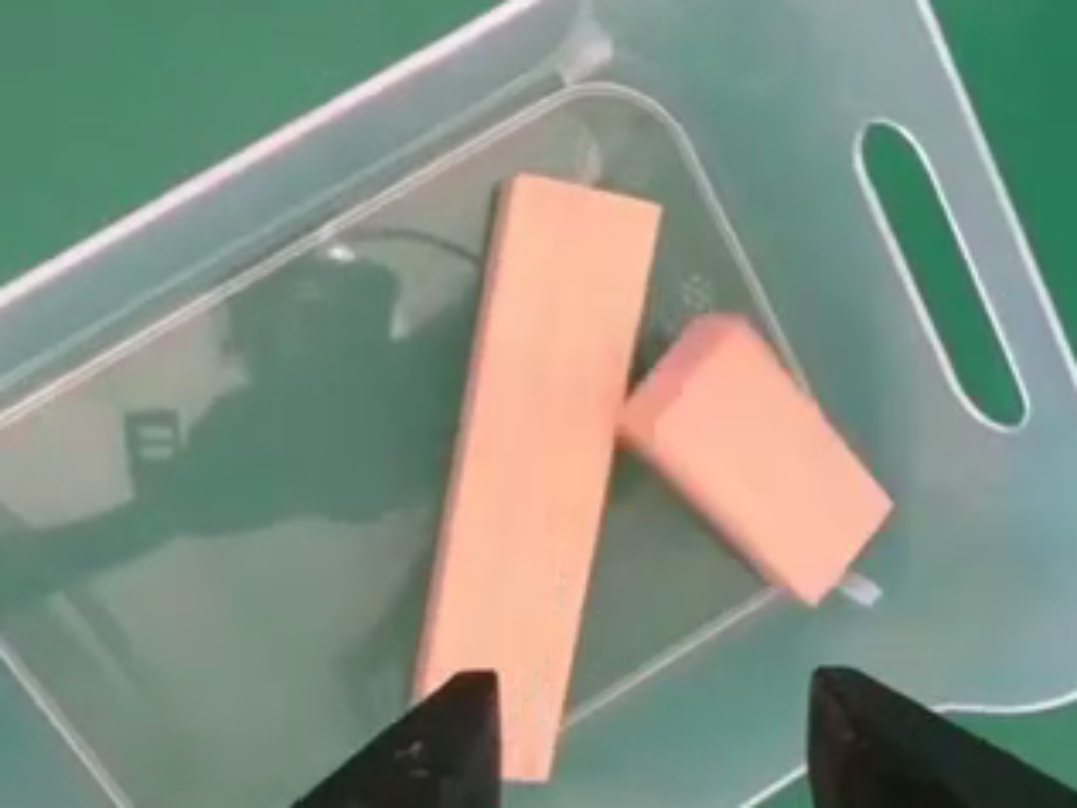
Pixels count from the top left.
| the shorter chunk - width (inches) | 1.3 |
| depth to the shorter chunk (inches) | 8.8 |
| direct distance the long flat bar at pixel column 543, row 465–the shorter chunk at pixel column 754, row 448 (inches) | 1.7 |
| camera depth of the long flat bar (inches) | 8.5 |
